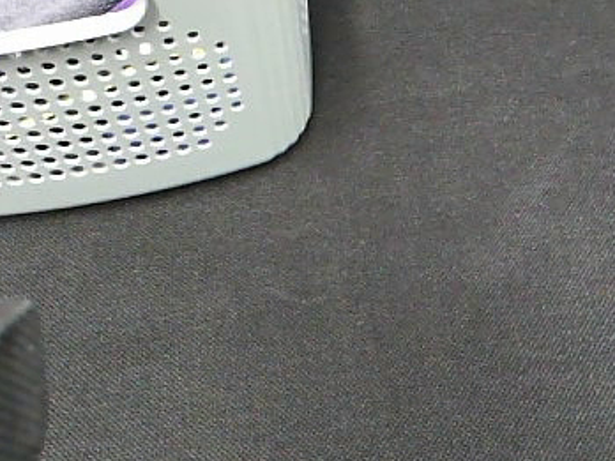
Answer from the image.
Q1. For this image, is point (25, 13) less than 0.65 meters away from the camera? (yes/no)
A1. yes

Q2. For this image, is point (380, 322) less than 0.2 meters away from the camera? (yes/no)
A2. no

Q3. For this image, is point (193, 16) less than 0.67 meters away from the camera? (yes/no)
A3. yes

Q4. For this image, is point (121, 163) less than 0.8 meters away from the camera? (yes/no)
A4. yes

Q5. For this image, is point (94, 60) less than 0.8 meters away from the camera? (yes/no)
A5. yes

